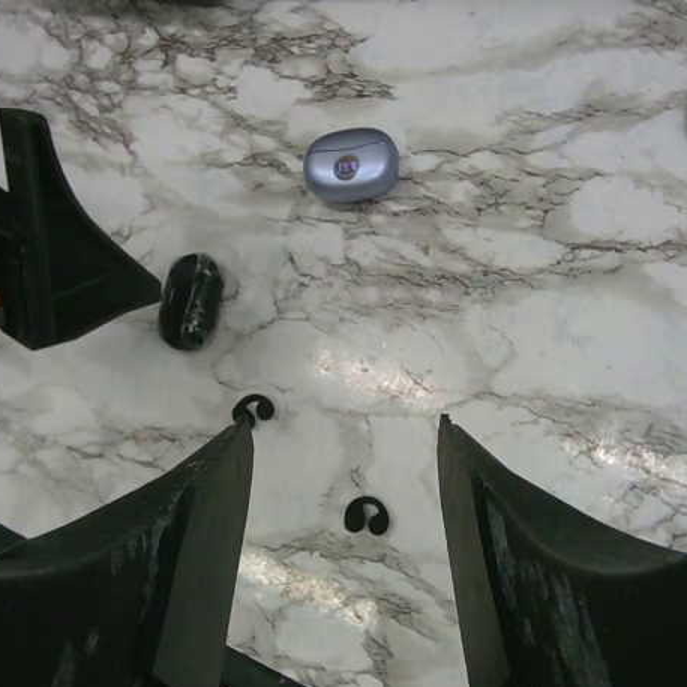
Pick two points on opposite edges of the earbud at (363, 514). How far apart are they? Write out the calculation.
True size ≈ 2.6 cm
Edges: (346, 512), (389, 518)
Size in pixels = √((389 − 346)² + (518 − 512)²) = 43 px
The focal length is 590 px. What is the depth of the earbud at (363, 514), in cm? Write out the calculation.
Depth = focal length × true size ÷ size in pixels = 590 × 2.6 ÷ 43 = 35.7 cm
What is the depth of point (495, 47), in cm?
40.4
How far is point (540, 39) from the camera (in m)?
0.397
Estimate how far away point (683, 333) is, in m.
0.338
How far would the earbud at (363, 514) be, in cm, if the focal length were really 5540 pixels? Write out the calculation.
Depth = focal length × true size ÷ size in pixels = 5540 × 2.6 ÷ 43 = 335.0 cm
